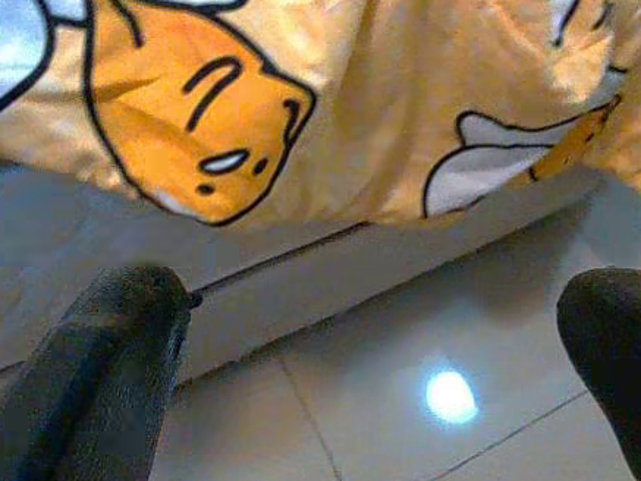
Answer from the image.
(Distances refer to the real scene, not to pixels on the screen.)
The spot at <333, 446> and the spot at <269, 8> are 23.5 inches apart.
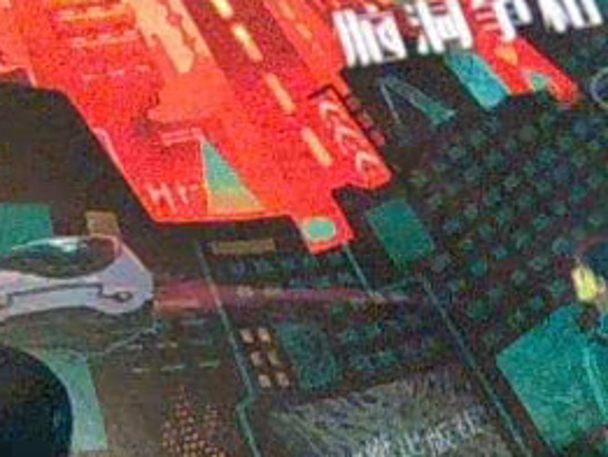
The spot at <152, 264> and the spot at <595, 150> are 2.5 inches apart.
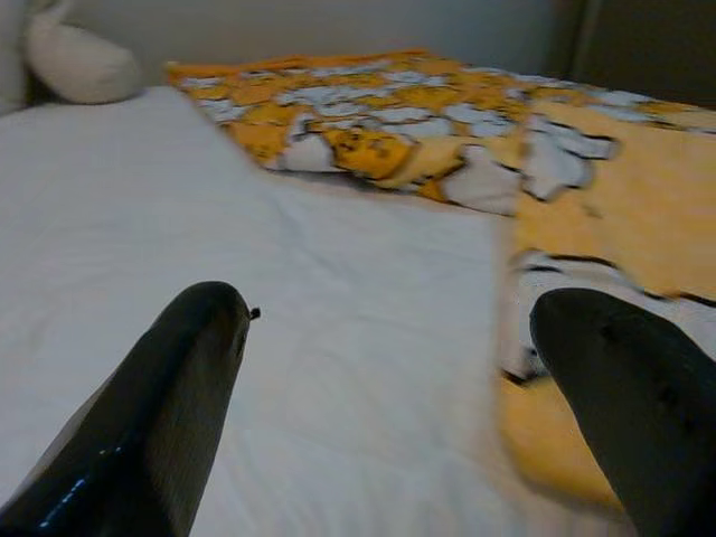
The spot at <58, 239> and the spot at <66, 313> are 5.9 inches apart.
